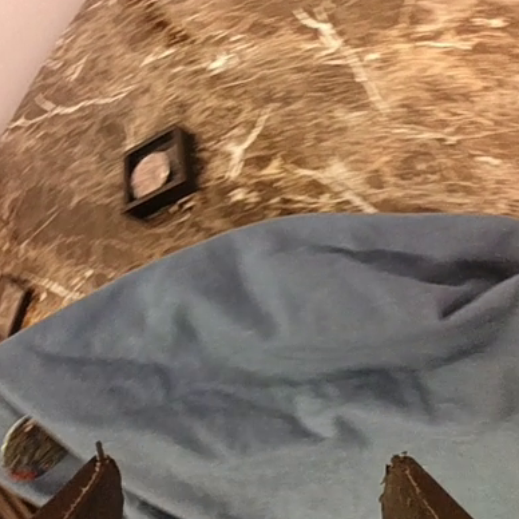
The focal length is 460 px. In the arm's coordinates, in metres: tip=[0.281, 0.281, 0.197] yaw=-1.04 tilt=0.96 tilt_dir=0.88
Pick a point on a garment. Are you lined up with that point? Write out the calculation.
Garment: pixel (488, 387)
Spot straight below the gripper: (393, 455)
Offset right in the image ≈ 0.058 m
Offset up in the image ≈ 0.030 m
Image right, in the arm's axes = (cos(yaw), sin(yaw)) = (cos(-1.04), sin(-1.04)) = (0.506, -0.862)
Image up, in the arm's axes = (-sin(yaw), cos(yaw)) = (0.862, 0.506)
Move = offset right × image right + offset up × image up = 0.058 × (0.506, -0.862) + 0.030 × (0.862, 0.506) = (0.055, -0.035) m
Target = tip + move = (0.281, 0.281) + (0.055, -0.035) = (0.336, 0.246) m
Length of the move = √(0.055² + (-0.035)²) = 0.065 m
Lined up (within 0.02 m)? 0.065 ≥ 0.02, so no
